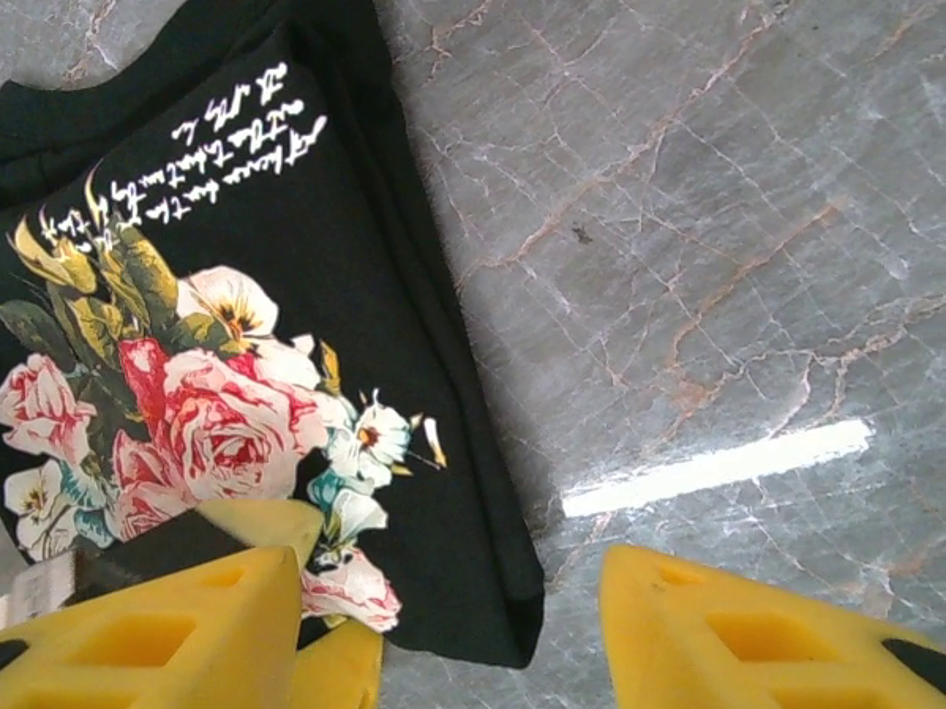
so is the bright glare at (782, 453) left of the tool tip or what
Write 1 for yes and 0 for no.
0

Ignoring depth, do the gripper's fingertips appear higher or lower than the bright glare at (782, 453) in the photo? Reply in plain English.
The gripper's fingertips are lower in the photo.

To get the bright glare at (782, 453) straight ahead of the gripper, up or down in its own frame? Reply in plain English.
In the gripper frame, the vertical direction toward the bright glare at (782, 453) is down.

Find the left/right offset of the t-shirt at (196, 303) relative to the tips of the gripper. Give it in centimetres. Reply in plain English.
The lateral offset of the t-shirt at (196, 303) from the gripper fingertips is 8.8 centimetres to the left.

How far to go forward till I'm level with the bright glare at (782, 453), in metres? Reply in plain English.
In the pointing direction, the distance still to close between the jaws and the bright glare at (782, 453) is 0.088 metres.

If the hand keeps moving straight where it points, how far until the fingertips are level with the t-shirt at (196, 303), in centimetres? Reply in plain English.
The forward distance from the fingertips along the gripper's pointing direction to the t-shirt at (196, 303) is 13.1 centimetres.

